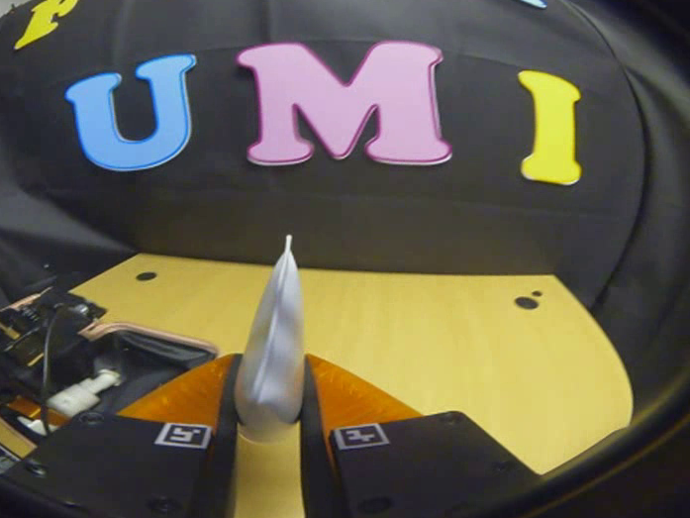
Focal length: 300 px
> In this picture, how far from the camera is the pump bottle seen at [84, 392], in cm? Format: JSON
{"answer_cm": 21.8}
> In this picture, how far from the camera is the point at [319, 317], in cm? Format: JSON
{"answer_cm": 51.2}
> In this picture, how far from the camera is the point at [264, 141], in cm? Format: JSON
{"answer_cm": 50.2}
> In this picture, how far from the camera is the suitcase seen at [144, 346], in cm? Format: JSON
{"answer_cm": 32.6}
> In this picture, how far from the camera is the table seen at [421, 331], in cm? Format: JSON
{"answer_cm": 48.7}
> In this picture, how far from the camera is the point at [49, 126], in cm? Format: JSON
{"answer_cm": 35.5}
